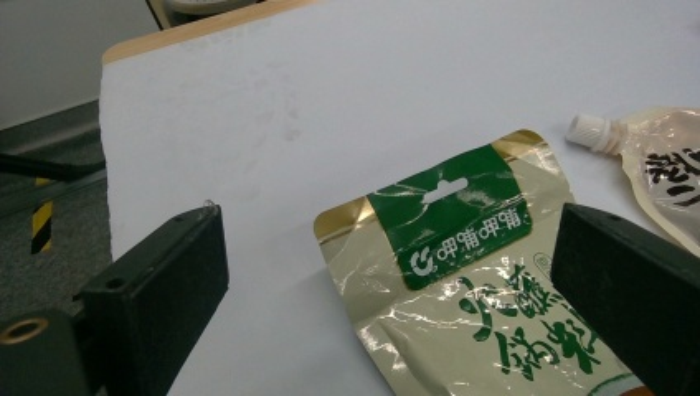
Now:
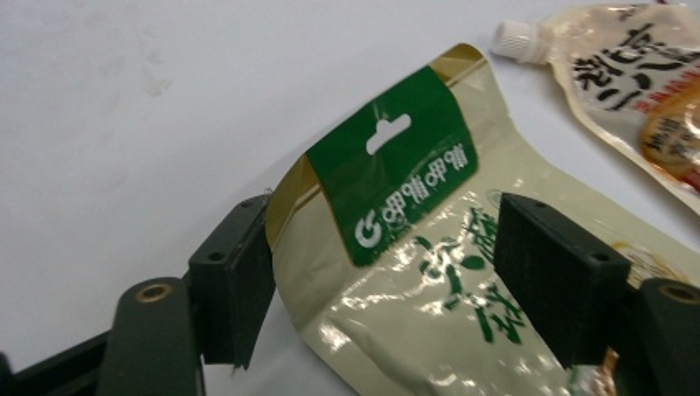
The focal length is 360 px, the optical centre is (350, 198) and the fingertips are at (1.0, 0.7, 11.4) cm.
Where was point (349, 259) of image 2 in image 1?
[403, 280]
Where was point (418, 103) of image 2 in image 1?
[476, 170]
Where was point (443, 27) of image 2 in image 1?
[526, 113]
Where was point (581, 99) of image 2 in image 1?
[650, 191]
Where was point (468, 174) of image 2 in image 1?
[519, 234]
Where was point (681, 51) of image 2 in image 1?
out of view
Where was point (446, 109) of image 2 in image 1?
[502, 179]
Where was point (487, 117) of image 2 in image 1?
[545, 190]
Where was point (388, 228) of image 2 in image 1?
[439, 264]
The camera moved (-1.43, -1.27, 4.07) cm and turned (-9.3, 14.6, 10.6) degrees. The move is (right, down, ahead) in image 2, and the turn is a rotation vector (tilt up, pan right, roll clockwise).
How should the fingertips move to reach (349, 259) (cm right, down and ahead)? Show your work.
Same point in image 1: (403, 280)
Lens distortion: small
Corrected for the turn = (403, 280) rotated by (9.3, -14.6, -10.6) degrees = (319, 217)
Parallax in y = 217 − 259 = -42 px
Pixels from centre = 217 − 198 = 19 px
Depth = (focal length × move down − pixels from centre × move ahead) ÷ parallax = (360 × (-1.27) − 19 × 4.07) ÷ (-42) = (-457.2 − 77.33) ÷ (-42) = -534.53 ÷ (-42) = 12.7 cm
Right of the camera = (x − centre x) × depth ÷ focal length = (349 − 350) × 12.7 ÷ 360 = 0.0 cm
Down from the camera = (y − centre y) × depth ÷ focal length = (259 − 198) × 12.7 ÷ 360 = 2.2 cm
From the fingertips = (right, down, depth) − fingertips = (0.0, 2.2, 12.7) − (1.0, 0.7, 11.4) = (-1.0, 1.5, 1.3) cm
Between the fingers? maybe
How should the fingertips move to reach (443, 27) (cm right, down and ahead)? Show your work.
Same point in image 1: (526, 113)
Lens distortion: small
Corrected for the turn = (526, 113) rotated by (9.3, -14.6, -10.6) degrees = (407, 36)
Parallax in x = 407 − 443 = -36 px
Pixels from centre = 407 − 350 = 57 px
Depth = (focal length × move right − pixels from centre × move ahead) ÷ parallax = (360 × (-1.43) − 57 × 4.07) ÷ (-36) = (-514.8 − 231.99) ÷ (-36) = -746.79 ÷ (-36) = 20.7 cm
Right of the camera = (x − centre x) × depth ÷ focal length = (443 − 350) × 20.7 ÷ 360 = 5.3 cm
Down from the camera = (y − centre y) × depth ÷ focal length = (27 − 198) × 20.7 ÷ 360 = -9.8 cm
From the fingertips = (right, down, depth) − fingertips = (5.3, -9.8, 20.7) − (1.0, 0.7, 11.4) = (4.3, -10.5, 9.3) cm
Between the fingers? no
